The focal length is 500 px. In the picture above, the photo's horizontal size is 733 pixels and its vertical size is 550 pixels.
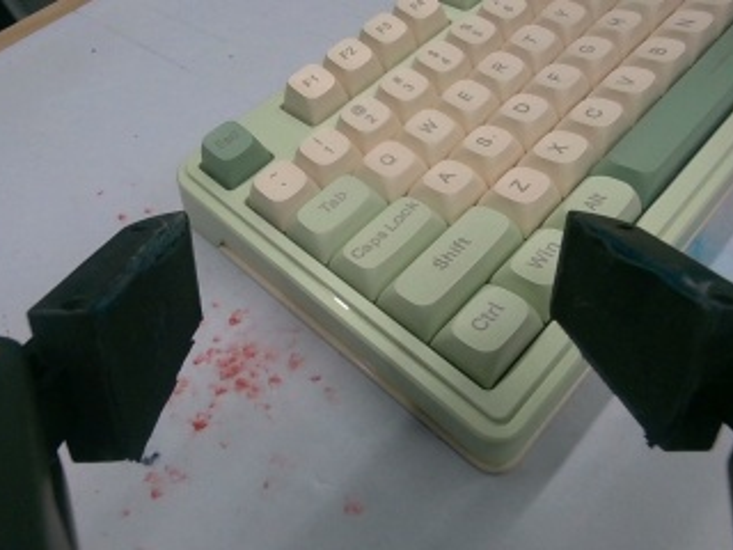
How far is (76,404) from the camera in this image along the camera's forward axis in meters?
0.070

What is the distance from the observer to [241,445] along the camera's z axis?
0.141 m

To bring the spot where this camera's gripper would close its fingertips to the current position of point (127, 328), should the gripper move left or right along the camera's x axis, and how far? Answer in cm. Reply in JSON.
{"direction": "left", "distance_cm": 3.8}

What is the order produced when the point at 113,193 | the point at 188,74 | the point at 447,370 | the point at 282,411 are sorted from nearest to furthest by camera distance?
the point at 447,370 → the point at 282,411 → the point at 113,193 → the point at 188,74

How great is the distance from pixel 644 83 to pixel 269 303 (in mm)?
139

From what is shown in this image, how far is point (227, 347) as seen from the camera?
161mm

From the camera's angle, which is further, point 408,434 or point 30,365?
point 408,434

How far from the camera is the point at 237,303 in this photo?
17.1cm

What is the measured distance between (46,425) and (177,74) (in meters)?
0.253

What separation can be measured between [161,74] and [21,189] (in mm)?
97

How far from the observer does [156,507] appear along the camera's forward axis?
0.440ft

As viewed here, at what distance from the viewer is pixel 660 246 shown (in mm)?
86

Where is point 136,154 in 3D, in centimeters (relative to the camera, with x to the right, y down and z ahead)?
(-11.0, -5.7, 23.3)

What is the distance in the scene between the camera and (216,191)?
0.535ft

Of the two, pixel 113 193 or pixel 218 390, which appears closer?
pixel 218 390

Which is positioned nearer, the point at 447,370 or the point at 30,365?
the point at 30,365

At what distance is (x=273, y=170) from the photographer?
0.154m

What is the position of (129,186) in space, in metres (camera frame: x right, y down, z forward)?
(-0.107, -0.040, 0.220)

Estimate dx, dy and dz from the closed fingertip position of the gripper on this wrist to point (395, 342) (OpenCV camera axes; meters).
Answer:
(0.006, 0.022, 0.019)

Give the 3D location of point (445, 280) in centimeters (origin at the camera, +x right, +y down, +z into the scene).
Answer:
(2.0, 0.1, 12.7)

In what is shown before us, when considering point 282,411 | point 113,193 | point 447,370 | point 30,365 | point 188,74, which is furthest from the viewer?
point 188,74

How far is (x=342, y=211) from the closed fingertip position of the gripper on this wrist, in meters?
0.040

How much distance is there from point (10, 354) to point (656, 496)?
0.134 m

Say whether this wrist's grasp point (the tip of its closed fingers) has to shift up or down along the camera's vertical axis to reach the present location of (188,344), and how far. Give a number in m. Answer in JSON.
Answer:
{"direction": "down", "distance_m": 0.019}

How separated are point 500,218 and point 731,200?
8.5 centimetres

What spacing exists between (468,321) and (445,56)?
0.343ft

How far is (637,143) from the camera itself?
14.6cm
